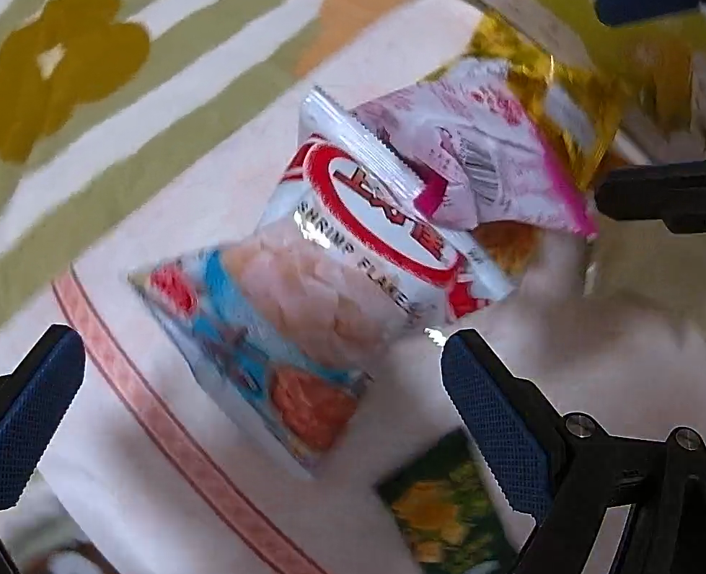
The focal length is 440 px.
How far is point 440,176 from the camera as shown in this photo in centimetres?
16.1

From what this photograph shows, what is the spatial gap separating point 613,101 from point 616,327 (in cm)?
13.6

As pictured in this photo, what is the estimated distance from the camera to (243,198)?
0.226m

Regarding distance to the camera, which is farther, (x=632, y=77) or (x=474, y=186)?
(x=632, y=77)

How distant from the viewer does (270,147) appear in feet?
0.774

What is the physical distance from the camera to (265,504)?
195mm

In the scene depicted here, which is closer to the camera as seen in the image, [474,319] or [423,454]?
[423,454]

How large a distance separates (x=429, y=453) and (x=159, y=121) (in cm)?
41.0

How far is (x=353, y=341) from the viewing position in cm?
15.0

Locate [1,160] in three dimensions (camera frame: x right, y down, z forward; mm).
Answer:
(-399, -132, 375)

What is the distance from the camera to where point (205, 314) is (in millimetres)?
158

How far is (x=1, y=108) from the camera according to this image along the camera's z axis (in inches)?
15.43

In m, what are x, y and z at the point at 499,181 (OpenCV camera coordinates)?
(0.058, -0.039, 0.164)

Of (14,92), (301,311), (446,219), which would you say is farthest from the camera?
(14,92)

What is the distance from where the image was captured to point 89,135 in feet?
1.312

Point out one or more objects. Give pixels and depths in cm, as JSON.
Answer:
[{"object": "small dark green packet", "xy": [451, 516], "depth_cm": 19.7}]

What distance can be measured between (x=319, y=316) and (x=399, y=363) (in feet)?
0.273
